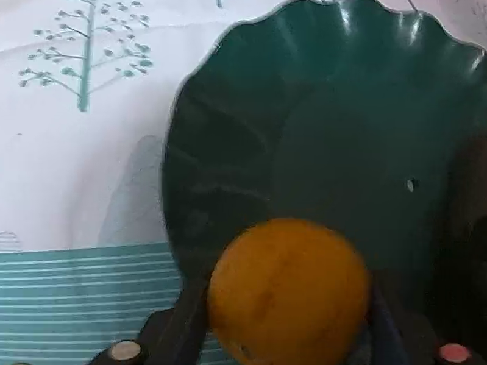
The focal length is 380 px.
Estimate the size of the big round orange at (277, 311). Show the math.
Real size ≈ 4.8 cm
Edges: (234, 358), (346, 239)
Size in pixels = √((346 - 234)² + (358 - 239)²) = 163 px
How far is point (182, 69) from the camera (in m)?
0.199
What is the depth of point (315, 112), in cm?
19.8
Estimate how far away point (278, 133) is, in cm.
18.8
